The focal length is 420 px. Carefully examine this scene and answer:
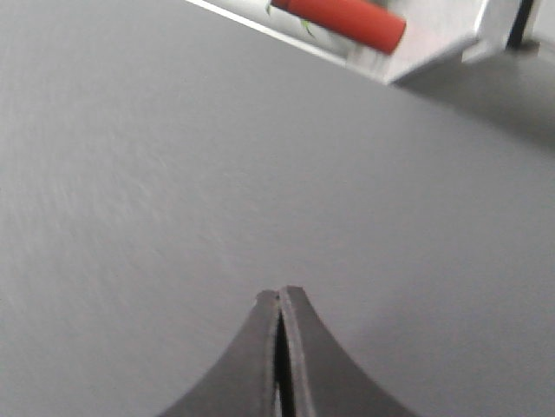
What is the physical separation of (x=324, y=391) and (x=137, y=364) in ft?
0.513

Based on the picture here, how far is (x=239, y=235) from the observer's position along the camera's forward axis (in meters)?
0.241

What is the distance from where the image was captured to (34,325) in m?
0.198

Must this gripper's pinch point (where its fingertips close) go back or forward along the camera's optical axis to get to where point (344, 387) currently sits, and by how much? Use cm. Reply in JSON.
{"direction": "back", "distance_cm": 4.8}

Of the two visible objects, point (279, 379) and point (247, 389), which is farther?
point (279, 379)

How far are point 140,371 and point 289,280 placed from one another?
85 mm

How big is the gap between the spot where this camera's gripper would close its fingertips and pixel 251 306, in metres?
0.108

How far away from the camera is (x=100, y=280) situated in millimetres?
214

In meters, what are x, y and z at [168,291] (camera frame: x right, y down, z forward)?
(-0.057, 0.047, 0.217)

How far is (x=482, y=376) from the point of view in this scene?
224 millimetres

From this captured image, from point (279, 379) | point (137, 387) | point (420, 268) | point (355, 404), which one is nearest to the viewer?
point (355, 404)

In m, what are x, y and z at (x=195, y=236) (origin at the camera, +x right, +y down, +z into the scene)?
(-0.047, 0.021, 0.235)

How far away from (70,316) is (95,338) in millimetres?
16

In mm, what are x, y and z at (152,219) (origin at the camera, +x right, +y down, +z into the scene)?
(-71, 11, 236)

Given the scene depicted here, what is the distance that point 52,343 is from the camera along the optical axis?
195 millimetres

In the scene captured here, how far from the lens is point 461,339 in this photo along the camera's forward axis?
234 mm

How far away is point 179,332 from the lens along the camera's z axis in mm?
209

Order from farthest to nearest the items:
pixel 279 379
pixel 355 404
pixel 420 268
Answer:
pixel 420 268 → pixel 279 379 → pixel 355 404

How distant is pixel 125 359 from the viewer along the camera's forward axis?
0.198 m

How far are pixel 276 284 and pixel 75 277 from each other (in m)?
0.102

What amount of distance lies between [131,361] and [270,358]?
143 millimetres

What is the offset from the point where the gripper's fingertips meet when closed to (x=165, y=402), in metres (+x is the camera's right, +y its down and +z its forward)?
(-0.053, 0.059, 0.075)

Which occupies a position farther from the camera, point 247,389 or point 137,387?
point 137,387

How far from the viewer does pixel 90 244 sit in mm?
222

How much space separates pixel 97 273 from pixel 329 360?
172 mm

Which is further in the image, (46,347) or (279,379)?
(46,347)

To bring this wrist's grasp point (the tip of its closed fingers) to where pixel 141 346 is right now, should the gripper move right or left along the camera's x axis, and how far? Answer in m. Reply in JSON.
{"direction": "left", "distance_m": 0.066}
